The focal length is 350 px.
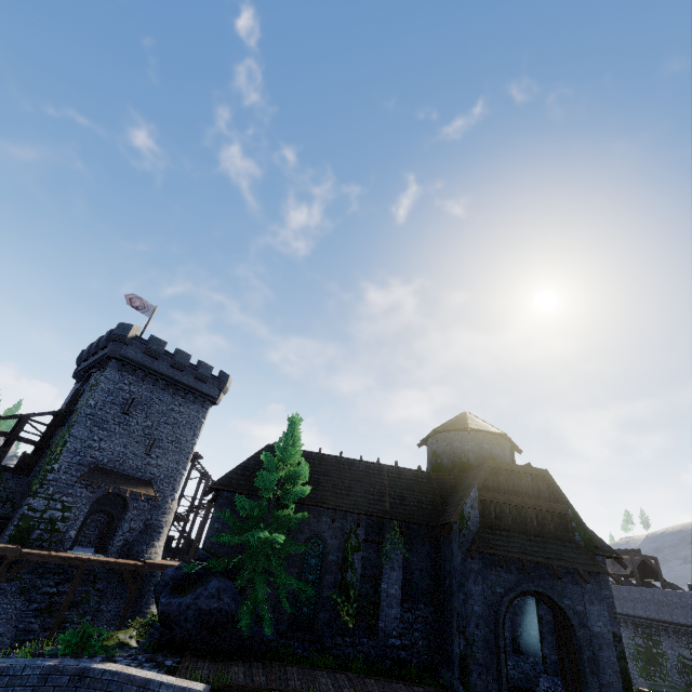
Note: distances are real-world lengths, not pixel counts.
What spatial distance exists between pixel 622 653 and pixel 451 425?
1304 cm

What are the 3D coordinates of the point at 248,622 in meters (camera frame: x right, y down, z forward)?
(-3.50, 9.87, 12.37)

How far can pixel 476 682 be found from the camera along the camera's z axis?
13156mm

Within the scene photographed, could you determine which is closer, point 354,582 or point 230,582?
point 230,582

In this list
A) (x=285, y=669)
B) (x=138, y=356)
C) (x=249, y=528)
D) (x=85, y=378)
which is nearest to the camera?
(x=285, y=669)

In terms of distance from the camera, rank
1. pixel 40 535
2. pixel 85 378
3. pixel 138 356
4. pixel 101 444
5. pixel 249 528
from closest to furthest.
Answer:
pixel 249 528, pixel 40 535, pixel 101 444, pixel 138 356, pixel 85 378

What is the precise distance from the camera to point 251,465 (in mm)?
19750

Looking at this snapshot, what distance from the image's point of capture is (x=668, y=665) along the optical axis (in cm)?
3278

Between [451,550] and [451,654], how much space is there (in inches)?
153

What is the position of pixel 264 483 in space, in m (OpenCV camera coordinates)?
(-3.62, 6.12, 15.36)

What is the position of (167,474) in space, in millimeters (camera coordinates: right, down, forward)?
(-15766, 11289, 30484)

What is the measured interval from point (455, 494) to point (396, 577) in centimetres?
515

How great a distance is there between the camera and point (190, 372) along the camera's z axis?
1336 inches

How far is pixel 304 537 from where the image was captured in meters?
17.7

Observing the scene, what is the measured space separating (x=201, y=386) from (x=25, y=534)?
52.0 feet

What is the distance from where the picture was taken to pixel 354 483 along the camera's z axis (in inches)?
779

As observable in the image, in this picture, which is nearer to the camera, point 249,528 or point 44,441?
point 249,528

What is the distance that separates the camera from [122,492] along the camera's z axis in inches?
1085

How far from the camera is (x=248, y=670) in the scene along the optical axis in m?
11.6

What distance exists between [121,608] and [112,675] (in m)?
23.1

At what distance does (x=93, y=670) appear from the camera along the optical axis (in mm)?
8180

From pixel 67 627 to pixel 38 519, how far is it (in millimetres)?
7249

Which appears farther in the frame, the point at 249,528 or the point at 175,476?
the point at 175,476
